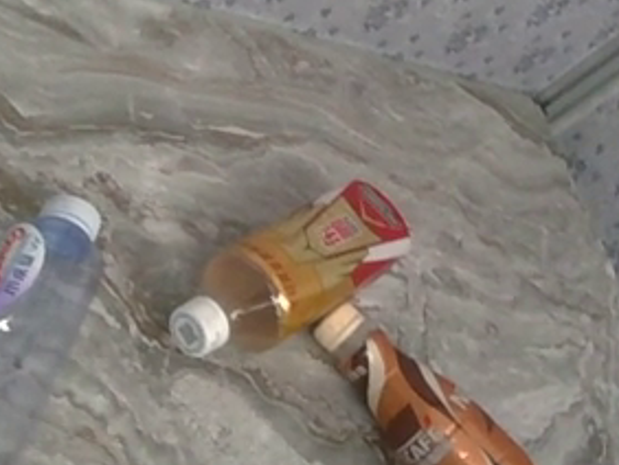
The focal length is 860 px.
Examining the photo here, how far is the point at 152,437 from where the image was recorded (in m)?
0.476

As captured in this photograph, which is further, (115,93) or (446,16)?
(446,16)

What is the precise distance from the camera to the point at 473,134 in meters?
0.837

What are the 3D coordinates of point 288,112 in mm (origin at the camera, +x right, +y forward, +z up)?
(-16, 677, 95)

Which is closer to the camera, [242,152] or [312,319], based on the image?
[312,319]

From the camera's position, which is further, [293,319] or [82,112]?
[82,112]

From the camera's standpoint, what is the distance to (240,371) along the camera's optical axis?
53.2 centimetres

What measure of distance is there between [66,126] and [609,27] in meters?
0.617

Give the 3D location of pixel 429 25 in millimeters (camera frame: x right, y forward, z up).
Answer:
(115, 813, 199)

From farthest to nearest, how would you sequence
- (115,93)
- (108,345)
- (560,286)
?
(560,286)
(115,93)
(108,345)

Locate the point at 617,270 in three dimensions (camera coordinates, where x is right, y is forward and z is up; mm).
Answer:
(339, 952, -41)

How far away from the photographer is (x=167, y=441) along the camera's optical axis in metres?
0.480

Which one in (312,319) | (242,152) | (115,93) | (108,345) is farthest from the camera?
(242,152)

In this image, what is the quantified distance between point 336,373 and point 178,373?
12.0 cm

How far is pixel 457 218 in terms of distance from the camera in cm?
75.1

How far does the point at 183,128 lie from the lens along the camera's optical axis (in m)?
0.597

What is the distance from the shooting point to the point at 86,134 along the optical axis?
54.1cm

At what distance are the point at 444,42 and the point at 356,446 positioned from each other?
0.446 m

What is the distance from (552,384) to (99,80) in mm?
435

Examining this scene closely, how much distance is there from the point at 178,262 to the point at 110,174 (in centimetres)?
7.0

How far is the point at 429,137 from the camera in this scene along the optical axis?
78.6 cm

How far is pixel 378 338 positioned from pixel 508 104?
0.440 metres

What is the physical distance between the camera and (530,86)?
0.979 m
